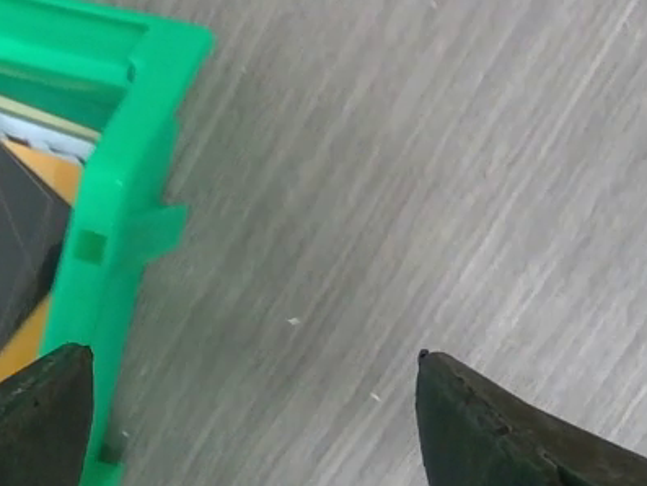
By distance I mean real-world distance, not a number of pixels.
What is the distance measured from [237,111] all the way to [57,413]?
121mm

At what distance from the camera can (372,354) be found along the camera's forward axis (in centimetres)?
22.3

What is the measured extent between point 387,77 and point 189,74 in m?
0.060

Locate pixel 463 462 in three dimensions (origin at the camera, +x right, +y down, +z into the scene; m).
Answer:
(0.022, 0.035, 0.114)

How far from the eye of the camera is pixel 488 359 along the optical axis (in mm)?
222

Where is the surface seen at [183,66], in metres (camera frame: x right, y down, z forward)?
(-0.038, -0.048, 0.189)

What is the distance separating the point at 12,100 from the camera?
0.666 ft

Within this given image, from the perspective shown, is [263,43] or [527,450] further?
[263,43]

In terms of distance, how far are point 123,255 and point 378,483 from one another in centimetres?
11.4

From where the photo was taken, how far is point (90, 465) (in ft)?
0.728

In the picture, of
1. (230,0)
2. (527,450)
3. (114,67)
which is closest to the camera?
(527,450)

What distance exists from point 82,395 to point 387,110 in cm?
12.5

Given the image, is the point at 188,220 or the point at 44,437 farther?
the point at 188,220

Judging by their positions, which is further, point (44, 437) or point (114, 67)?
point (114, 67)

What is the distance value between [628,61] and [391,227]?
0.082 metres

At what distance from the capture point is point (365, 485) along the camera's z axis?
22.7 cm

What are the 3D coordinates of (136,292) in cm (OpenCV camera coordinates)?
(-5.9, 1.6, 21.8)

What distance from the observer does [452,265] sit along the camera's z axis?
219 millimetres

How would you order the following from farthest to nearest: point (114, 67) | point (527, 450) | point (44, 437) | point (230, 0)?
1. point (230, 0)
2. point (114, 67)
3. point (44, 437)
4. point (527, 450)

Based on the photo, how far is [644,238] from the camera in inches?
8.56

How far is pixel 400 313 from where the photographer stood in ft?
0.726

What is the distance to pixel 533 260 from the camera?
0.219 meters

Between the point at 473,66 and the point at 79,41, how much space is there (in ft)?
0.369
